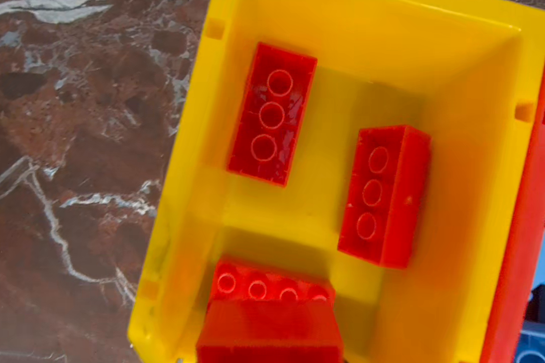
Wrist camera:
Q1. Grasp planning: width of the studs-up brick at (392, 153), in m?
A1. Close to 0.04 m.

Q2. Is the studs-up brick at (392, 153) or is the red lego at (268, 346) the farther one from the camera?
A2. Looks like the studs-up brick.

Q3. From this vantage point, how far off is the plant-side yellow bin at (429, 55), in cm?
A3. The plant-side yellow bin at (429, 55) sits about 15 cm away.

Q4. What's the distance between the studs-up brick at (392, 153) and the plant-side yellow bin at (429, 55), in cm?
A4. It comes to 4 cm.

